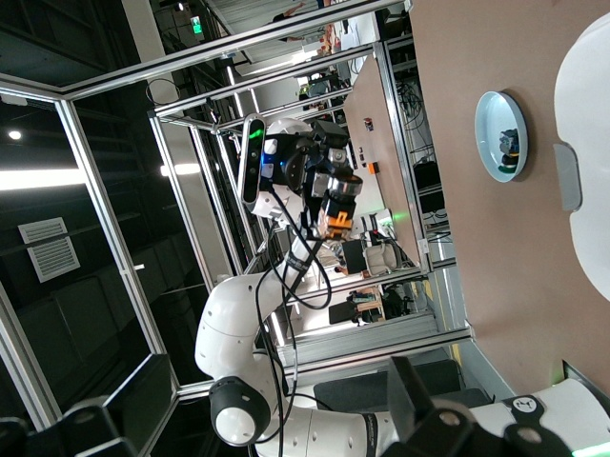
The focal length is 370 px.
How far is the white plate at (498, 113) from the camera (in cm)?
72.8
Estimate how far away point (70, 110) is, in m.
1.21
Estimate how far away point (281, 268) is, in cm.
61.8
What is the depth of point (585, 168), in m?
0.31
